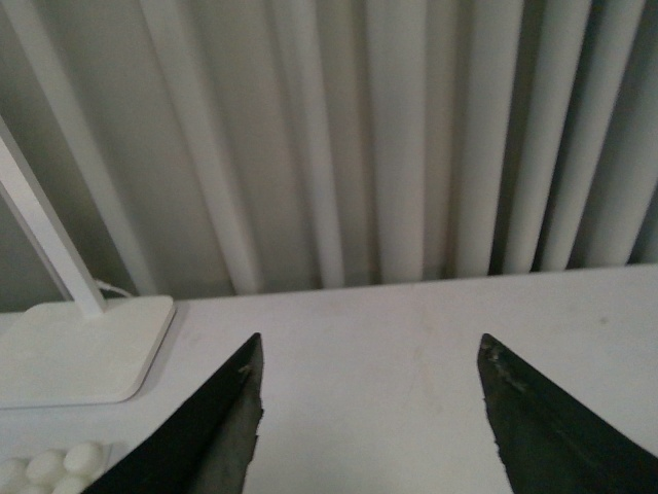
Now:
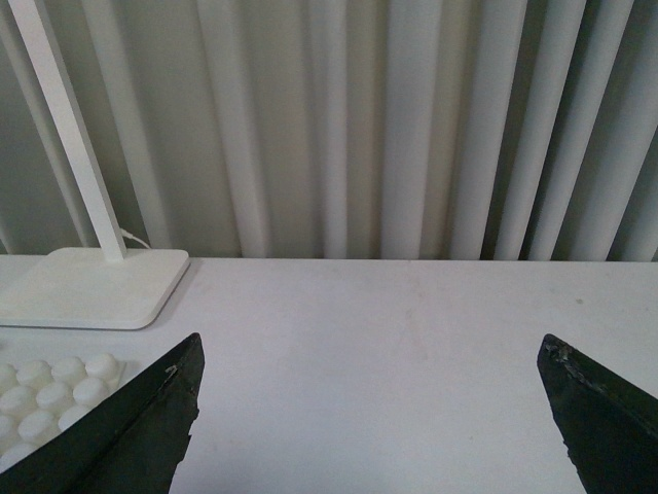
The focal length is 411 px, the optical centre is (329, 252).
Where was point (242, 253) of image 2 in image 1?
[232, 286]
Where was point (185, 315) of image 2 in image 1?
[174, 377]
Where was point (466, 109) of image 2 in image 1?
[462, 116]
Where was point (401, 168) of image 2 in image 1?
[395, 186]
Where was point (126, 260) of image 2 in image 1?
[106, 315]
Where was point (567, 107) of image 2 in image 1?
[575, 104]
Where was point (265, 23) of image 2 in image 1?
[227, 42]
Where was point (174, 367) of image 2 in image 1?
on the gripper
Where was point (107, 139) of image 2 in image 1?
[70, 183]
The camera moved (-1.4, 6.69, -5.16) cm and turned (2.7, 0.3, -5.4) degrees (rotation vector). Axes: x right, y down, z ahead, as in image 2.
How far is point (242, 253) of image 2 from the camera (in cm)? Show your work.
In image 1: (232, 286)
Lens distortion: small
With the camera's turn undone = (232, 286) rotated by (-2.7, -0.3, 5.4) degrees = (226, 296)
Parallax in y = 296 - 253 = 43 px
Pixels from centre = 296 - 252 = 44 px
Depth = (focal length * move down - pixels from centre * move ahead) / parallax = (411 * 6.69 - 44 * (-5.16)) / 43 = (2749.59 - (-227.04)) / 43 = 2976.63 / 43 = 69.2 cm
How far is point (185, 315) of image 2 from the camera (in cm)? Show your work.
In image 1: (174, 377)
Lens distortion: small
With the camera's turn undone = (174, 377) rotated by (-2.7, -0.3, 5.4) degrees = (157, 383)
Parallax in y = 383 - 315 = 68 px
Pixels from centre = 383 - 252 = 131 px
Depth = (focal length * move down - pixels from centre * move ahead) / parallax = (411 * 6.69 - 131 * (-5.16)) / 68 = (2749.59 - (-675.96)) / 68 = 3425.55 / 68 = 50.4 cm
